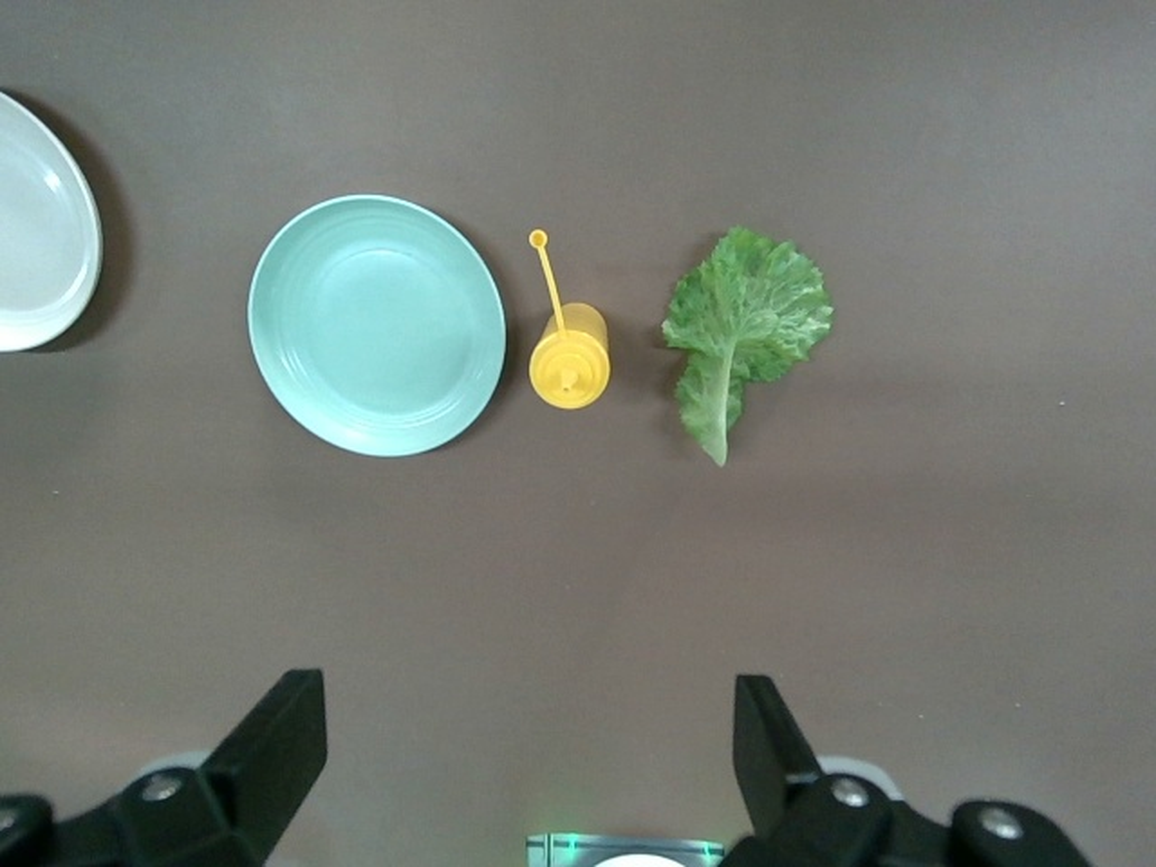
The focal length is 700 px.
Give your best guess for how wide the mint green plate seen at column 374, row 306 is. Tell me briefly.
About 7.7 in across.

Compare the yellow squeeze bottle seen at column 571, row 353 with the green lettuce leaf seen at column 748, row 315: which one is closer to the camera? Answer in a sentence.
The closer one is the yellow squeeze bottle.

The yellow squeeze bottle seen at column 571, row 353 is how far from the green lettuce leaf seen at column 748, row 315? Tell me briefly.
Around 7.1 in.

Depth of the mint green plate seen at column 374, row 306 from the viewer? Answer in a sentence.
It's about 21.5 in away.

